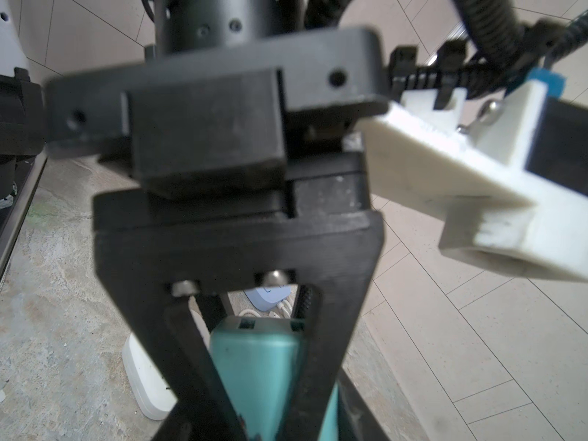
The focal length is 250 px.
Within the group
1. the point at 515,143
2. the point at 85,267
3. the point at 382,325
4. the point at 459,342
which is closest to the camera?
the point at 515,143

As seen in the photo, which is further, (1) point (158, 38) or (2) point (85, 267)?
(2) point (85, 267)

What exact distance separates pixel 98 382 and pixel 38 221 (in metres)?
0.212

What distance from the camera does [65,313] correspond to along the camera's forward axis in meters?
0.239

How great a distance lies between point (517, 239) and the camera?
0.078m

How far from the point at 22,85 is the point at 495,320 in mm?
804

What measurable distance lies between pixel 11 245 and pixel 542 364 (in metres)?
0.841

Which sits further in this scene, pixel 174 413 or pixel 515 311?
pixel 515 311

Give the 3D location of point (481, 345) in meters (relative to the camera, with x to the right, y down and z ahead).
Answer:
(0.386, 0.246, 0.556)

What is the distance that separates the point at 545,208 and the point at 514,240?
11mm

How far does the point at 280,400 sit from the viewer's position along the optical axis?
0.069 m

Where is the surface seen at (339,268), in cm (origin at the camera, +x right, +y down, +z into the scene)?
(0.9, 1.0, 5.3)

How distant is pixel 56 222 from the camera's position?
0.297 m

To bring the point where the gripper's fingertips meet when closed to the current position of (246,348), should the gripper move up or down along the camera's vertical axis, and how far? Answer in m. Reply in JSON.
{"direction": "up", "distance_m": 0.021}

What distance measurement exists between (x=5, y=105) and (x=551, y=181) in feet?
1.189

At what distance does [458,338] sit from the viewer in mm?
582

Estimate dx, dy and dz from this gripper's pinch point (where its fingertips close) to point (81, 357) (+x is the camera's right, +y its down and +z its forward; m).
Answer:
(-0.209, 0.076, 0.134)

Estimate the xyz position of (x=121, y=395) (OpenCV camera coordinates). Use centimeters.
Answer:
(-17.9, 17.0, 22.6)

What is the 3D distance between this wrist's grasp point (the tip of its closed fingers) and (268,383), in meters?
0.024

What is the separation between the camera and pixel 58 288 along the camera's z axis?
0.819 feet

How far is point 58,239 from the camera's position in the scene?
0.935 feet

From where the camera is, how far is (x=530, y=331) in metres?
0.518

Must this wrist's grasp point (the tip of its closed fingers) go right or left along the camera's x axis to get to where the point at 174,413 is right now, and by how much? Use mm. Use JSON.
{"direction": "left", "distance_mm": 20}

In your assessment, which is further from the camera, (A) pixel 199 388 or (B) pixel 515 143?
(B) pixel 515 143

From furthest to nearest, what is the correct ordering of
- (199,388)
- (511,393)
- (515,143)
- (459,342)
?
(459,342) → (511,393) → (515,143) → (199,388)

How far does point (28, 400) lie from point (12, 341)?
56mm

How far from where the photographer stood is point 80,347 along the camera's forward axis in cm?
22.9
